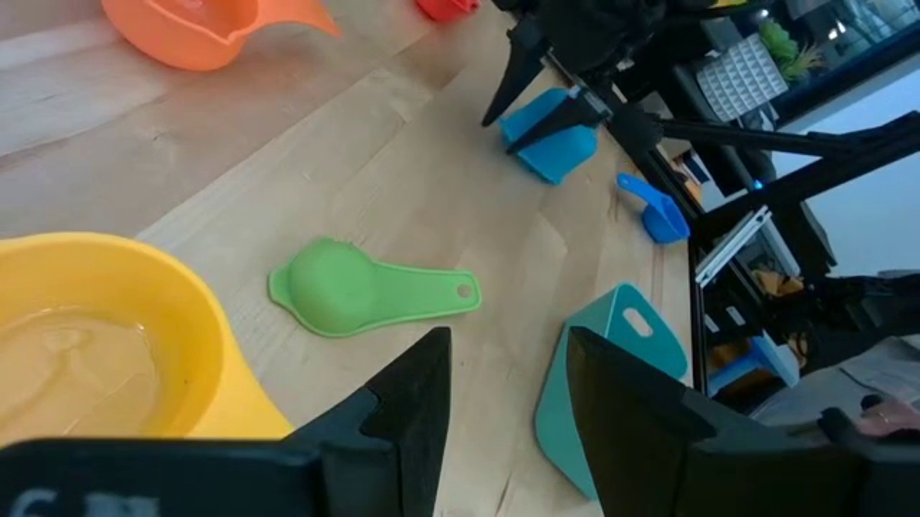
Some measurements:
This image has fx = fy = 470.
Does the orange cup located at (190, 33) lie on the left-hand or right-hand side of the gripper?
My answer: left.
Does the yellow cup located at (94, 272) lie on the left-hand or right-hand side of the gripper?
My answer: left.
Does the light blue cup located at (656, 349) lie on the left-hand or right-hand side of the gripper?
My answer: right.
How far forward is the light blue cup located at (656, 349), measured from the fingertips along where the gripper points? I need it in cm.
It's 25.8cm.
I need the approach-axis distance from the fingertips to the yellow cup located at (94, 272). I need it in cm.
That'd be 5.3cm.
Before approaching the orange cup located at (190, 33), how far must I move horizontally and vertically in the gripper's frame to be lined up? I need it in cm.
The gripper should go 15.1cm left and 8.6cm up.
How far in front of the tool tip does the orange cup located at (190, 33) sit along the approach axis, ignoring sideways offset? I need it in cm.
16.4cm in the pointing direction.
